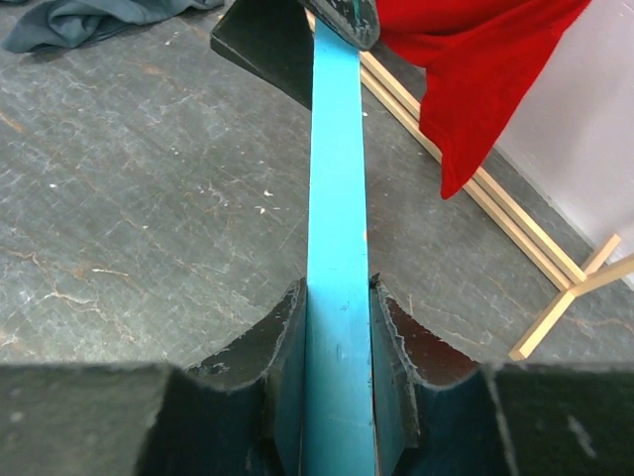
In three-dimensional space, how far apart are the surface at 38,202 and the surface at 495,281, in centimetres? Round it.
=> 53cm
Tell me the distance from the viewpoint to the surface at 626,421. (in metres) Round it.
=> 0.03m
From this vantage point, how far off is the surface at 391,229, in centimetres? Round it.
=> 54cm
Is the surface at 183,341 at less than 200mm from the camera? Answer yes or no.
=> no
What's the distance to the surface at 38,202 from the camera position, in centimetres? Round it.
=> 46cm
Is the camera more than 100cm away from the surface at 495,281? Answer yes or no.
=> no
